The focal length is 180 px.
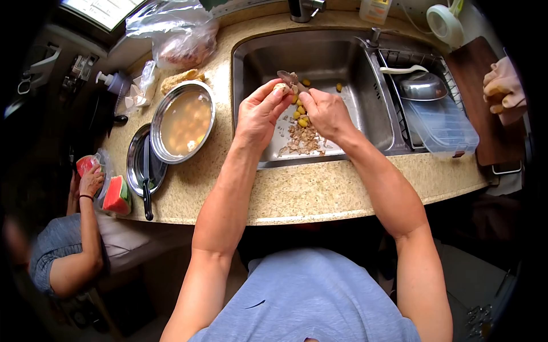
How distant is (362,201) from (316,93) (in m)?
0.22

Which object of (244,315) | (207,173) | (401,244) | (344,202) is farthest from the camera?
(207,173)

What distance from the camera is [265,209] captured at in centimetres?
35.2

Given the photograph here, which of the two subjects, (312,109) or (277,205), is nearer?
(312,109)

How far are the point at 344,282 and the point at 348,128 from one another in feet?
0.86

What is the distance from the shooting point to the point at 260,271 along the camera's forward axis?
36.0 centimetres

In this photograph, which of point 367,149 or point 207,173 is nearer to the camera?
point 367,149

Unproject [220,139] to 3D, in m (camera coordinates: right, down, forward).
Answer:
(-0.105, -0.082, 0.379)

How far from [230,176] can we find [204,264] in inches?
6.43

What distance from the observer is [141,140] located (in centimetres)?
44.7

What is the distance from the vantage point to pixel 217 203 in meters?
0.30

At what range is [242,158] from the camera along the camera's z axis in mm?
302

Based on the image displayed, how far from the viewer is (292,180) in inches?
13.47

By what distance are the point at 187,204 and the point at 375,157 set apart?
41.0cm

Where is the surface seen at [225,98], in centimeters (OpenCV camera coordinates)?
(-10.1, -18.5, 38.2)

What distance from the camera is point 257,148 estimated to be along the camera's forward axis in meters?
0.31

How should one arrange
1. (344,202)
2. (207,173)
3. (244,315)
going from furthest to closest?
(207,173) > (344,202) > (244,315)

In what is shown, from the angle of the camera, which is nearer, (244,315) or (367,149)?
(244,315)

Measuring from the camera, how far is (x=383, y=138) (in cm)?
38.0

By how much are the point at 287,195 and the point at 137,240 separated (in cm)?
63.0

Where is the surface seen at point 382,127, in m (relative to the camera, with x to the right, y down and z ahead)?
(0.300, -0.130, 0.378)

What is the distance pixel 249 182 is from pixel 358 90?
0.47m

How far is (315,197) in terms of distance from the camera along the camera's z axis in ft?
1.08
